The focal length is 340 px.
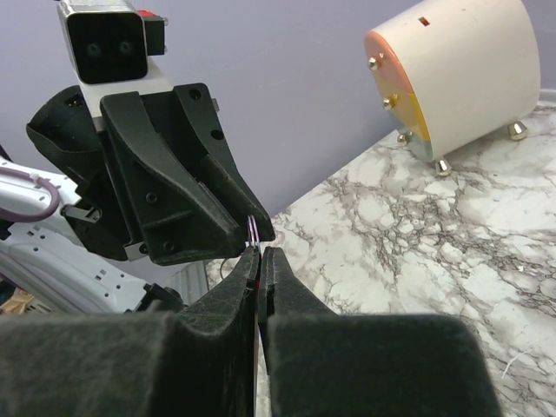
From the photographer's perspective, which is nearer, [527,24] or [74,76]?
[527,24]

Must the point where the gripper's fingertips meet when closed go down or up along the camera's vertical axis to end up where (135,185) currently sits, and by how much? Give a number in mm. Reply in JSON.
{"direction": "up", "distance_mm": 32}

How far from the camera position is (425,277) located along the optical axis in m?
0.45

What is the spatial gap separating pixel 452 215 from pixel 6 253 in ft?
2.05

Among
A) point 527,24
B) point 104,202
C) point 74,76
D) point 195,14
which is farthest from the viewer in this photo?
point 195,14

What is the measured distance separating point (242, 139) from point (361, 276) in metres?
0.41

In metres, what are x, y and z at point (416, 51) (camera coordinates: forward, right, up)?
(0.465, 0.188, 0.217)

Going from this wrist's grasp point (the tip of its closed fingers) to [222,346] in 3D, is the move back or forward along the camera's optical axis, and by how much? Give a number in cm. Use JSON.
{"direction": "back", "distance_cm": 10.4}

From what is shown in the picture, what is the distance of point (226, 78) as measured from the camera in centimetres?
70.2

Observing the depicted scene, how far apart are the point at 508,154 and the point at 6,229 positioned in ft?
2.41

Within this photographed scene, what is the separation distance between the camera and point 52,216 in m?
0.35

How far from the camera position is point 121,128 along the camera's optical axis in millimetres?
182

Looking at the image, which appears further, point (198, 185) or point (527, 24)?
point (527, 24)

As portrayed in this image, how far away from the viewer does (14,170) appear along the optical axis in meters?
0.37

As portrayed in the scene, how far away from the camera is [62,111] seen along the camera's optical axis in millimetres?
245

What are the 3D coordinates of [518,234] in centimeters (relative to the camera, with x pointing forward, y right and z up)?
(42.6, 30.1, -3.1)

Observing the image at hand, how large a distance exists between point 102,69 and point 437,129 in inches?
17.87

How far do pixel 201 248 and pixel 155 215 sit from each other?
39 millimetres

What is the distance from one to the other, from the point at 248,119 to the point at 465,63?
0.43 metres

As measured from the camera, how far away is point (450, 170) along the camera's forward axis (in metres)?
0.58

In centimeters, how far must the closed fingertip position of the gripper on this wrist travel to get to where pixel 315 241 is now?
49.9

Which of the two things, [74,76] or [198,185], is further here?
[74,76]

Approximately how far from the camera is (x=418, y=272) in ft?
1.53

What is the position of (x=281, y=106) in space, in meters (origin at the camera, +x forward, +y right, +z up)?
(0.753, 0.005, 0.228)

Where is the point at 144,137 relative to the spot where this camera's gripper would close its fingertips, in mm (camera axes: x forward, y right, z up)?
(34, -66, 57)

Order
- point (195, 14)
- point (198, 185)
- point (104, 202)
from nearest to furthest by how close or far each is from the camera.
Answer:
point (198, 185), point (104, 202), point (195, 14)

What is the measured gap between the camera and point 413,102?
0.49 m
